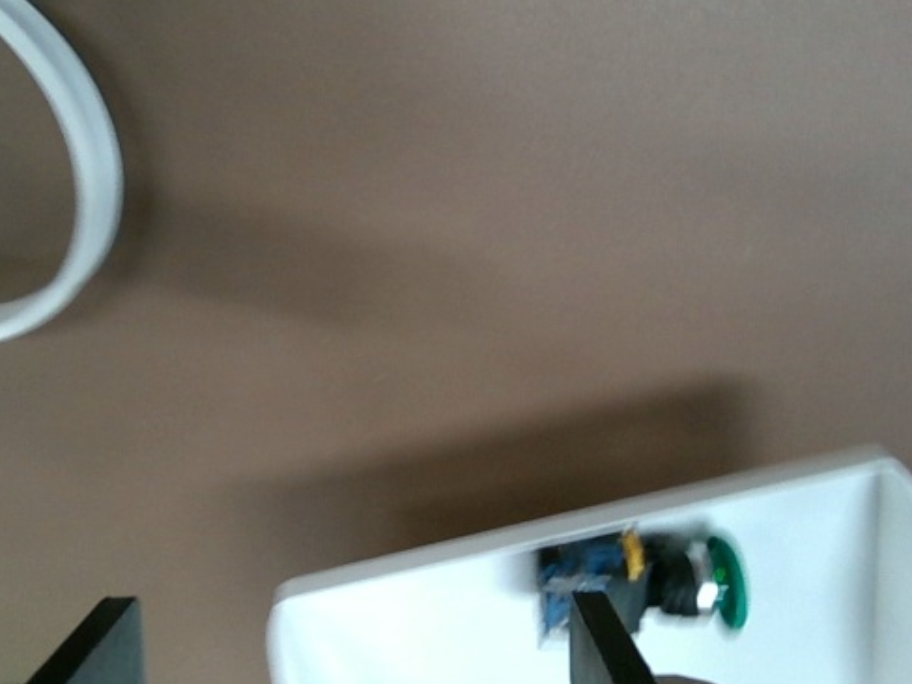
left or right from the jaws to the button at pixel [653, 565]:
Right.
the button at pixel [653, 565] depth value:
29.5 centimetres.
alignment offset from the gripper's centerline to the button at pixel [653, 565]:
Right 11.1 centimetres, then down 4.3 centimetres.
